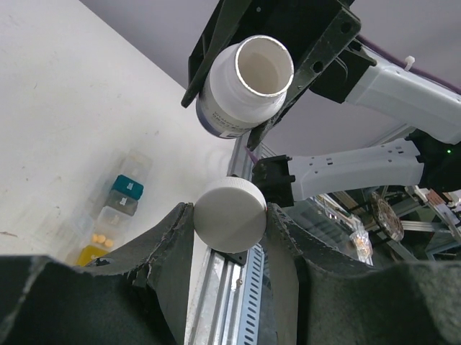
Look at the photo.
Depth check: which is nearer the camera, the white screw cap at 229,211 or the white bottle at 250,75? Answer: The white screw cap
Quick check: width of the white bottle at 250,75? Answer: 2 inches
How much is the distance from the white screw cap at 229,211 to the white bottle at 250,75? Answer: 3 inches
